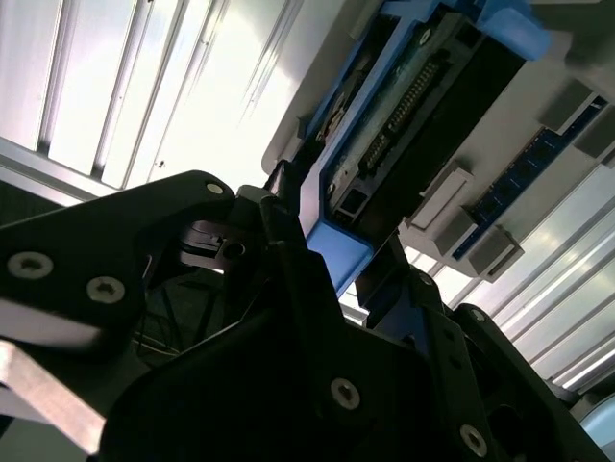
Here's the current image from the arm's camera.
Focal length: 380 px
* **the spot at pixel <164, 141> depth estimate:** 10.8 in
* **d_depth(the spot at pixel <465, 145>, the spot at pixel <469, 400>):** 7.2 in
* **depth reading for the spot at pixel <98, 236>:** 3.0 in
